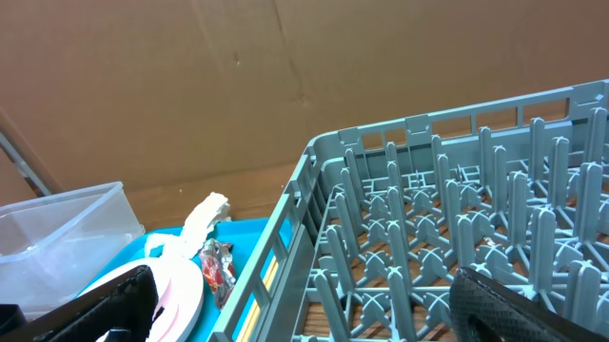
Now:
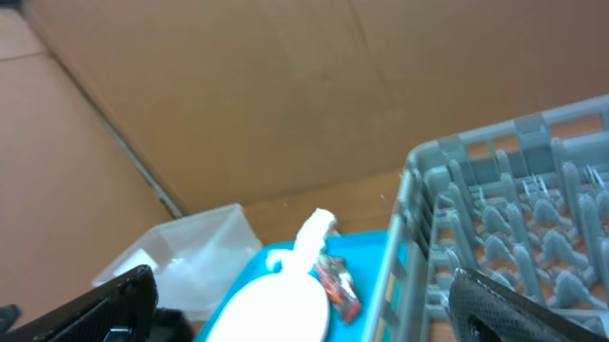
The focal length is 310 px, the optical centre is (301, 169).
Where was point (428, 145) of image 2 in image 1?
[328, 133]
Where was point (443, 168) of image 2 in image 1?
[341, 158]
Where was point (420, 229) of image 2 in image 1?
[309, 211]
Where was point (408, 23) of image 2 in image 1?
[322, 13]
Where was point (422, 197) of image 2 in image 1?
[316, 183]
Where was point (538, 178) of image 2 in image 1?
[420, 173]
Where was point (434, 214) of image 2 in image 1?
[327, 203]
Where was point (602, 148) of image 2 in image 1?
[469, 149]
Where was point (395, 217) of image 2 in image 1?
[284, 196]
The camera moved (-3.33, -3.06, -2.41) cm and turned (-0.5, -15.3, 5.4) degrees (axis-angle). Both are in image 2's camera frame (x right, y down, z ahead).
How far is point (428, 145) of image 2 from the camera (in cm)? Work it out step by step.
Match in image 1: (328, 133)
Lens distortion: small
Corrected for the turn = (328, 133) rotated by (0.5, 15.3, -5.4) degrees = (411, 121)
Disparity in y = 121 - 145 = -24 px
Pixels from centre = 121 - 169 = -48 px
Depth = (focal length · move down - pixels from centre · move ahead) / disparity = (310 · (-3.06) - (-48) · (-2.41)) / (-24) = (-948.6 - 115.68) / (-24) = -1064.28 / (-24) = 44.3 cm
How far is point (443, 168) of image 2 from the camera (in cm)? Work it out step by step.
Match in image 1: (341, 158)
Lens distortion: small
Corrected for the turn = (341, 158) rotated by (0.5, 15.3, -5.4) degrees = (429, 146)
Disparity in y = 146 - 168 = -22 px
Pixels from centre = 146 - 169 = -23 px
Depth = (focal length · move down - pixels from centre · move ahead) / disparity = (310 · (-3.06) - (-23) · (-2.41)) / (-22) = (-948.6 - 55.43) / (-22) = -1004.03 / (-22) = 45.6 cm
